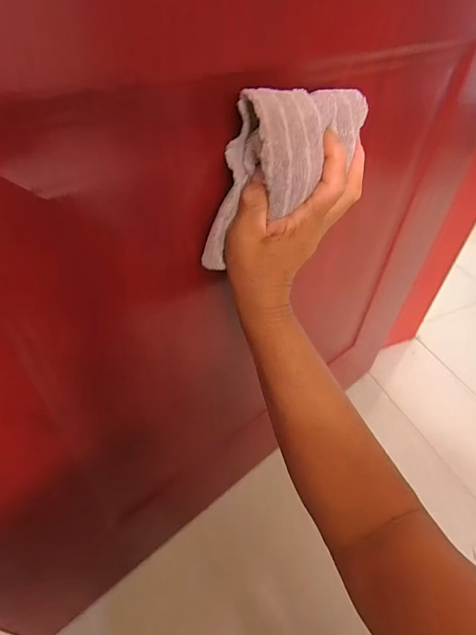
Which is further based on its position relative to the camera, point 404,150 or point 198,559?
point 198,559

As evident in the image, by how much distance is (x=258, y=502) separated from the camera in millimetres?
723

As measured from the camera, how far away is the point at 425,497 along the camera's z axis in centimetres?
75.2

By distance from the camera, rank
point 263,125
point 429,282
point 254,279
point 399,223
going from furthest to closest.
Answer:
point 429,282, point 399,223, point 254,279, point 263,125

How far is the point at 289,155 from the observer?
242 mm

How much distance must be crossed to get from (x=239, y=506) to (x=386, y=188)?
610mm

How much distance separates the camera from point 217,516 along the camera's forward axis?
71.1 cm

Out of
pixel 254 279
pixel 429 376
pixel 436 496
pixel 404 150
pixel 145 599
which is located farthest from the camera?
pixel 429 376

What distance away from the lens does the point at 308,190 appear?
0.855 feet

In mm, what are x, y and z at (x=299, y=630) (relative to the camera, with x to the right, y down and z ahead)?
(106, 537, 645)

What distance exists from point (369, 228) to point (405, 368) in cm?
69.2

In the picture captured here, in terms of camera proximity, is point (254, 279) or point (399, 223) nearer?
point (254, 279)

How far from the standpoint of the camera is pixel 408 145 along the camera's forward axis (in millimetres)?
449

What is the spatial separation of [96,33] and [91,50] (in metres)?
0.026

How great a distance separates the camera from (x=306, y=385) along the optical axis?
30.3cm

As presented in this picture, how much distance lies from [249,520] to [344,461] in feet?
1.670

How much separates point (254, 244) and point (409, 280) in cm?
61.0

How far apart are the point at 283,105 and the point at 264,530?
716 millimetres

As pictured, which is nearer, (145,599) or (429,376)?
(145,599)

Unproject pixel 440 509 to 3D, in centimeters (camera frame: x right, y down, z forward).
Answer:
(39.6, 37.6, 73.5)

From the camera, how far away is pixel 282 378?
30.5 cm

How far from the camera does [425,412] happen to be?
3.225 feet

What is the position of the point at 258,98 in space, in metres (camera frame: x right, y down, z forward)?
(0.012, -0.132, 0.227)
